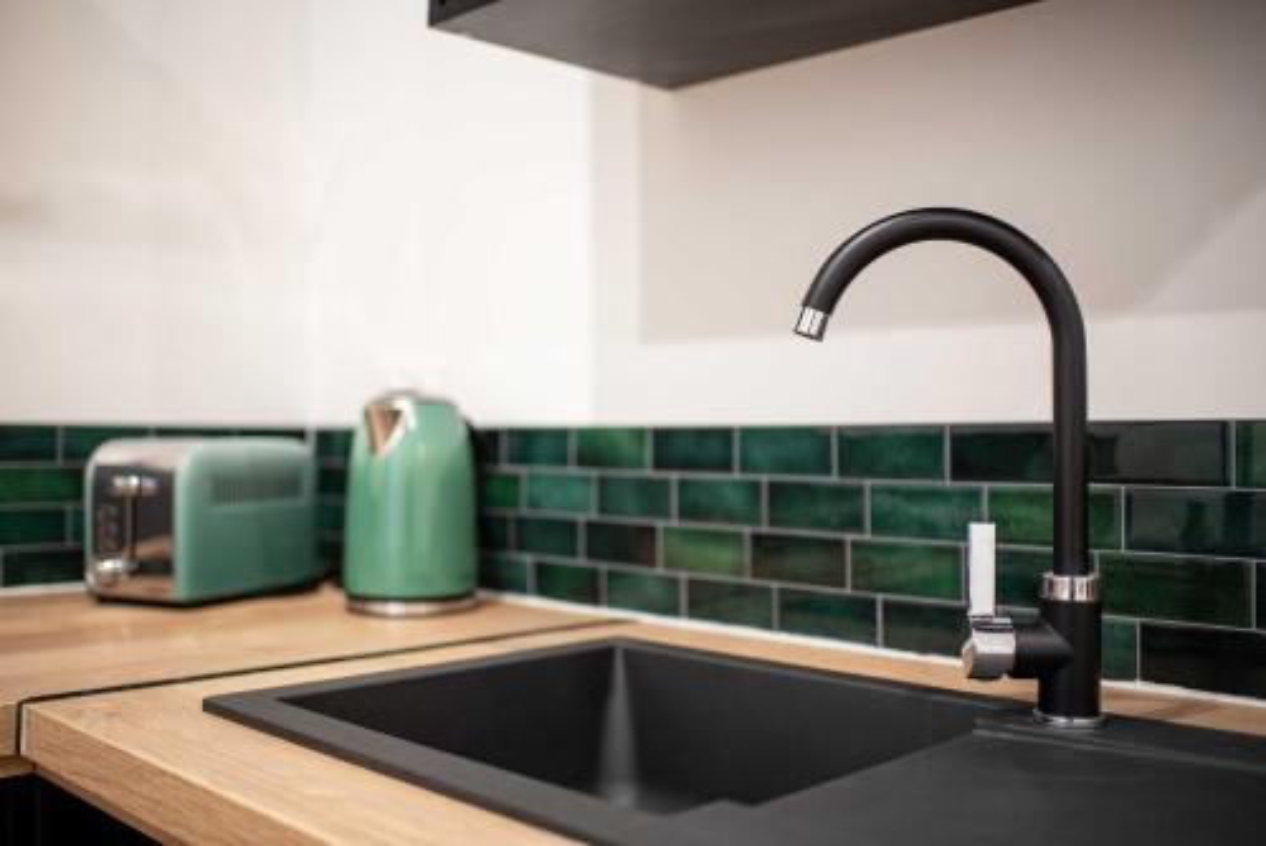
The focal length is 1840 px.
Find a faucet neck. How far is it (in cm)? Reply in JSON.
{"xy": [1054, 317], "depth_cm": 123.6}
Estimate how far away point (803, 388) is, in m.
1.56
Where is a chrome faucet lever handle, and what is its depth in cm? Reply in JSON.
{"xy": [983, 611], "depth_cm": 123.3}
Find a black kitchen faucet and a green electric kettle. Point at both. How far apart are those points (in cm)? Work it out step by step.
Black kitchen faucet: pixel (1069, 578), depth ≈ 122.7 cm
Green electric kettle: pixel (411, 510), depth ≈ 172.0 cm
Offset across the image ≈ 50.0 cm
Depth offset = 172.0 - 122.7 = 49.3 cm
Distance = √(offset across the image² + depth offset²) = √(50.0² + 49.3²) = 70.2 cm
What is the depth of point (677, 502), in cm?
166.6
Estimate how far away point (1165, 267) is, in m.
1.33
